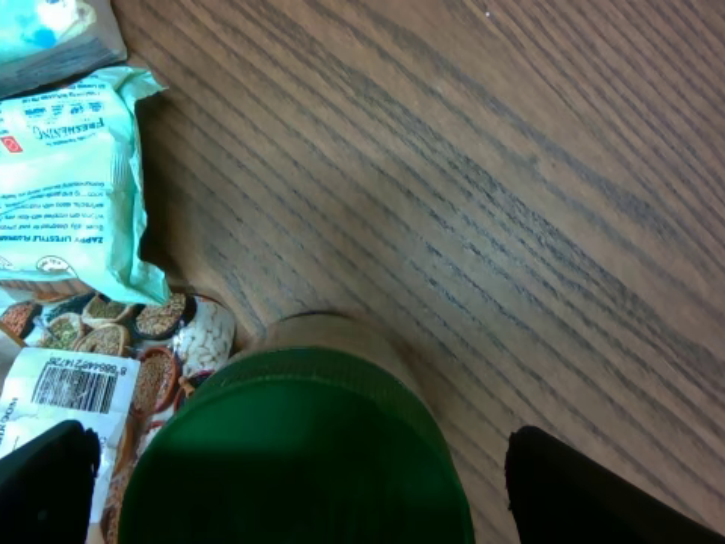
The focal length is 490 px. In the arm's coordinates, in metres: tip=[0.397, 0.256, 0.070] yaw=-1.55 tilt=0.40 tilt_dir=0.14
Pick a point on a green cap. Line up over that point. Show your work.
Green cap: pixel (296, 455)
Spot straight below the gripper: (310, 449)
Offset right in the image ≈ -0.003 m
Offset up in the image ≈ 0.000 m
Image right, in the arm's axes = (cos(yaw), sin(yaw)) = (cos(-1.55), sin(-1.55)) = (0.021, -1.000)
Image up, in the arm's axes = (-sin(yaw), cos(yaw)) = (1.000, 0.021)
Move = offset right × image right + offset up × image up = -0.003 × (0.021, -1.000) + 0.000 × (1.000, 0.021) = (0.000, 0.003) m
Goal = tip + move = (0.397, 0.256) + (0.000, 0.003) = (0.397, 0.259) m
Length of the move = √(0.000² + 0.003²) = 0.003 m
Lined up before the move (within 0.02 m)? 0.003 < 0.02, so yes
